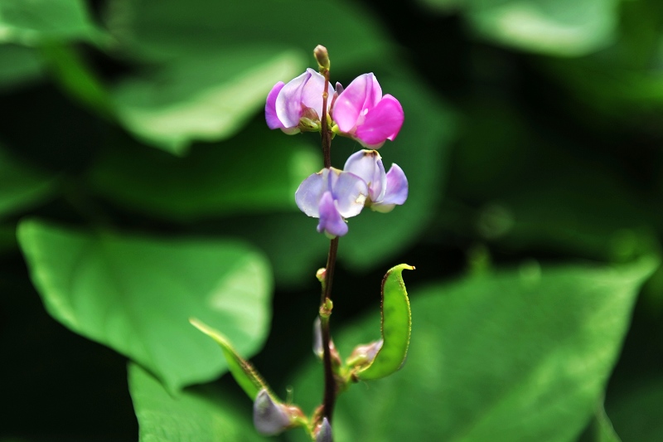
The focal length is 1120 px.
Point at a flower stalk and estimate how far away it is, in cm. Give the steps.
Position in the image: (333, 251)
Endpoints: (320, 46), (330, 424)
Apparent span = sqrt((330 - 320)^2 + (424 - 46)^2) = 378 px
Actual span ≈ 8.8 cm
Distance from the camera = focal length * actual span / apparent span = 1120 * 8.8 / 378 = 26.1 cm
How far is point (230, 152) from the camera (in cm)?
44.7
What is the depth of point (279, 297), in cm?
45.1
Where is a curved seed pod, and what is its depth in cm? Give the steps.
Position in the image: (391, 327)
Endpoints: (383, 376), (403, 264)
Apparent span = sqrt((403 - 383)^2 + (376 - 264)^2) = 114 px
Actual span ≈ 2.7 cm
Distance from the camera = focal length * actual span / apparent span = 1120 * 2.7 / 114 = 26.5 cm
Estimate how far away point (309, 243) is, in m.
0.438
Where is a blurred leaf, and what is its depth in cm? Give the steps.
Position in the image: (493, 358)
Endpoints: (292, 435), (655, 264)
Apparent span = sqrt((655 - 292)^2 + (435 - 264)^2) = 401 px
Actual span ≈ 12.9 cm
Distance from the camera = focal length * actual span / apparent span = 1120 * 12.9 / 401 = 36.0 cm
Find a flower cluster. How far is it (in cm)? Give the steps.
Position in the image: (348, 122)
Endpoints: (312, 69), (363, 206)
Apparent span = sqrt((363 - 312)^2 + (206 - 69)^2) = 146 px
Actual span ≈ 3.3 cm
Distance from the camera = focal length * actual span / apparent span = 1120 * 3.3 / 146 = 25.3 cm
